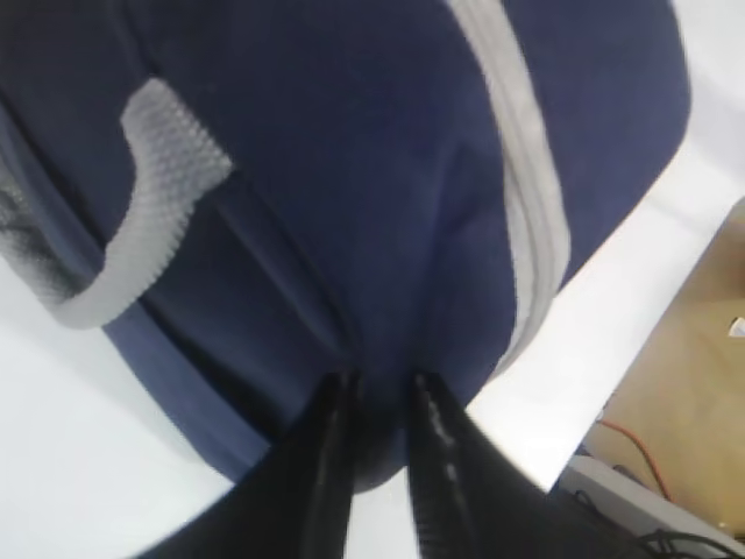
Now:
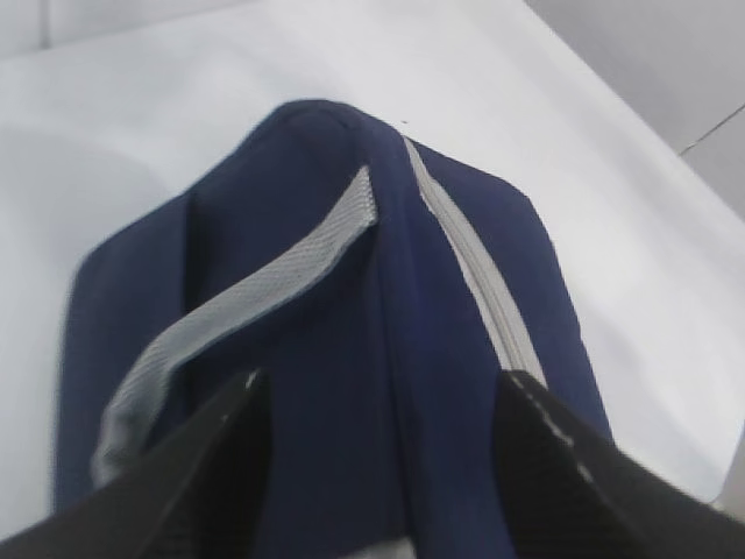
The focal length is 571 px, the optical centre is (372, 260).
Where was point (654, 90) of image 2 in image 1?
out of view
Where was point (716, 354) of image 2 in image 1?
out of view
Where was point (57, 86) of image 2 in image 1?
out of view
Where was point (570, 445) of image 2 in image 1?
on the gripper
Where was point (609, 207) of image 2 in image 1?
out of view
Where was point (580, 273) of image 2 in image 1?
out of view
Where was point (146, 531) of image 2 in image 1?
on the gripper
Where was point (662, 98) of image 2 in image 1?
out of view
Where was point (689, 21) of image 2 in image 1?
out of view
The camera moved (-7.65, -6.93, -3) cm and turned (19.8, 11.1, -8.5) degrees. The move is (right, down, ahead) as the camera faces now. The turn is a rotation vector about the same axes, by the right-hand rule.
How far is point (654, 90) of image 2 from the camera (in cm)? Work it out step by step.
In image 1: out of view, so can't triangulate
Depth by eye: about 76.2 cm
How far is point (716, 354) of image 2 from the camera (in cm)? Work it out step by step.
In image 1: out of view, so can't triangulate
Depth by eye: about 56.1 cm
